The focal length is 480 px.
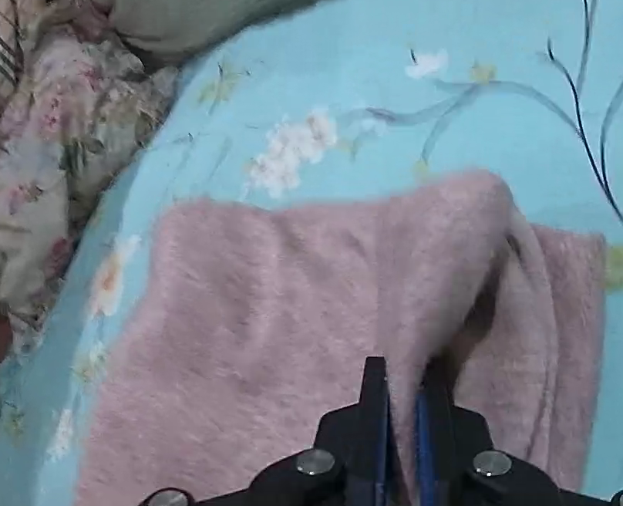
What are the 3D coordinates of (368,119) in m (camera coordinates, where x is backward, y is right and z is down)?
(-0.275, 0.032, -0.079)

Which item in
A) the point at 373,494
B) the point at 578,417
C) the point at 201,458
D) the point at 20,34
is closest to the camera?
the point at 373,494

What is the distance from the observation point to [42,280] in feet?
1.823

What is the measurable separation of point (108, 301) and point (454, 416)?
39.7 centimetres

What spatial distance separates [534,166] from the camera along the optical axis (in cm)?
19.0

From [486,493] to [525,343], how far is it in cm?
6.4

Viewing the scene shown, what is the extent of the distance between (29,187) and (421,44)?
1.648ft

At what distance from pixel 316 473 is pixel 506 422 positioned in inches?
2.49

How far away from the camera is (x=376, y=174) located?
0.819 ft

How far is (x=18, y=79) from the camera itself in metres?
0.549

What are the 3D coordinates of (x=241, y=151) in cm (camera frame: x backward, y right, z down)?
(-35.9, -5.5, -7.7)

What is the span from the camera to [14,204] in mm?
524

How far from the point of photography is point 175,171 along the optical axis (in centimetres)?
43.4

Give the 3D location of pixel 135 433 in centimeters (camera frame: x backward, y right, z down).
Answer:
(-19.3, -8.1, 7.9)

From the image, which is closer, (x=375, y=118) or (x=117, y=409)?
(x=117, y=409)

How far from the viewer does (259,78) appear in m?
0.393

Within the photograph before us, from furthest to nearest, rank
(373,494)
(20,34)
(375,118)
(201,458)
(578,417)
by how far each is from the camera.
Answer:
(20,34)
(375,118)
(201,458)
(578,417)
(373,494)

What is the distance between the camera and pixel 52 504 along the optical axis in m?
0.335

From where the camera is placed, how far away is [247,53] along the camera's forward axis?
0.433 meters

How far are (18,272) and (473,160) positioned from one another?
1.876 ft

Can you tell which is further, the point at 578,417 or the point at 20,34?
the point at 20,34

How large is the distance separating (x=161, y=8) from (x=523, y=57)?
452 mm

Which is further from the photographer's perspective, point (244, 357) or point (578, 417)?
point (244, 357)
